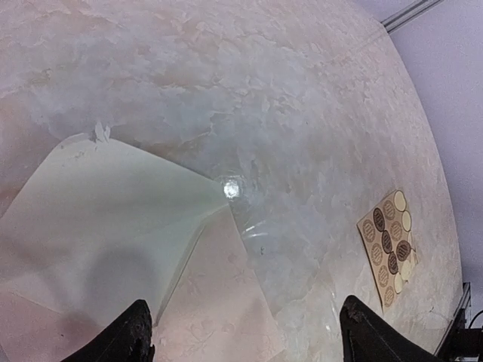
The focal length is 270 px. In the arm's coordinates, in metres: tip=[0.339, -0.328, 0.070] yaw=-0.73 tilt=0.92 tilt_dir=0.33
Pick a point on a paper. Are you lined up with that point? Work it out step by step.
Paper: pixel (99, 231)
Spot straight below the gripper: (188, 297)
Error right in the picture ≈ -0.052 m
Error up in the picture ≈ 0.034 m
Picture right, in the arm's axes = (cos(yaw), sin(yaw)) = (cos(-0.73), sin(-0.73)) = (0.745, -0.667)
Picture up, in the arm's axes = (-sin(yaw), cos(yaw)) = (0.667, 0.745)
Move = error right × picture right + error up × picture up = -0.052 × (0.745, -0.667) + 0.034 × (0.667, 0.745) = (-0.016, 0.060) m
Goal = tip + move = (0.339, -0.328) + (-0.016, 0.060) = (0.323, -0.268) m
Length of the move = √((-0.016)² + 0.060²) = 0.062 m
Lined up (within 0.02 m)? 0.062 ≥ 0.02, so no
